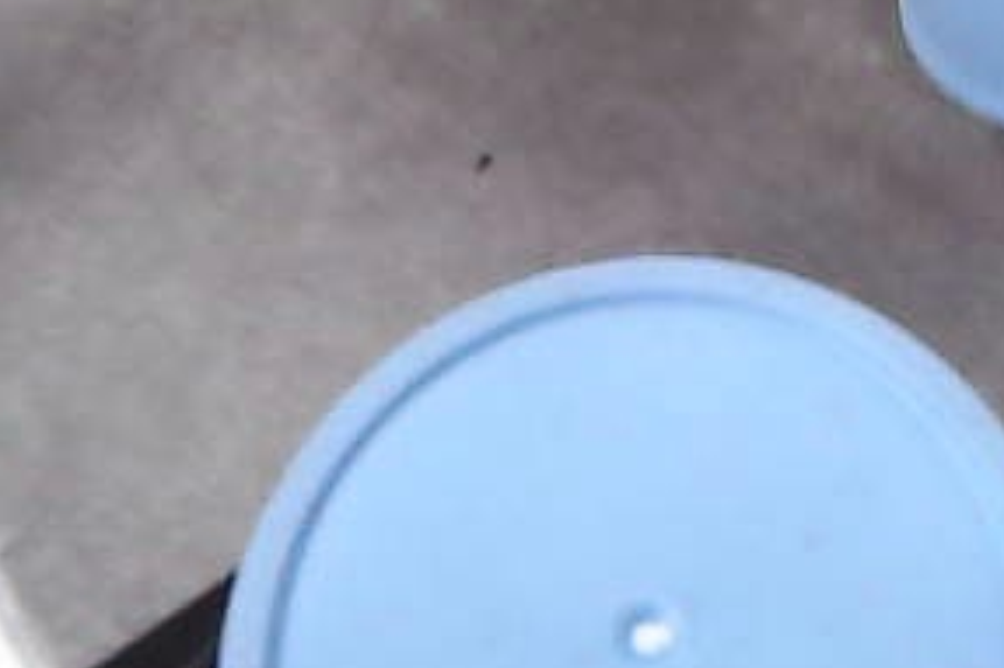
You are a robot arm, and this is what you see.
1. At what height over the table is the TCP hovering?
8 inches
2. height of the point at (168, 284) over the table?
0 inches
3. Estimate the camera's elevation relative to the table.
13 inches
